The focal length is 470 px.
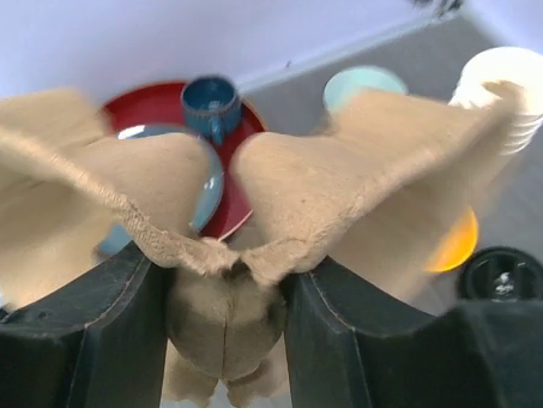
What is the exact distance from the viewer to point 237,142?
0.660m

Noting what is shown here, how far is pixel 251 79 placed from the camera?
0.770 metres

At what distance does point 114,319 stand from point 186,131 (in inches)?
23.49

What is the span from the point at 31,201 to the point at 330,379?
0.388ft

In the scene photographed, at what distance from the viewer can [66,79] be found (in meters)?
0.640

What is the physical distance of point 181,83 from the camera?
2.292 ft

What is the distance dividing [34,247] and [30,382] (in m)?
0.121

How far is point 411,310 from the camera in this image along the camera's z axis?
0.083 metres

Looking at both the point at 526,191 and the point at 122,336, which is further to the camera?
the point at 526,191

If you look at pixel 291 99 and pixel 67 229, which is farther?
pixel 291 99

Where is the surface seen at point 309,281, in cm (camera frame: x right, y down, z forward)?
(0.8, 1.6, 9.8)

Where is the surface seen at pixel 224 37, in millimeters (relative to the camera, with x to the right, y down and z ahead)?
(-71, -253, 699)

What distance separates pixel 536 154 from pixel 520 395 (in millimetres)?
696

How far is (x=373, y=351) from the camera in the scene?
52 mm

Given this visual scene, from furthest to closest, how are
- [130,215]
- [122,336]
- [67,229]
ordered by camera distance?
[67,229], [130,215], [122,336]

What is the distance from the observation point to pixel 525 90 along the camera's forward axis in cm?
46.0

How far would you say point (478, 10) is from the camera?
801 millimetres

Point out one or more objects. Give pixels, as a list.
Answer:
- lifted cardboard cup carrier [88,178]
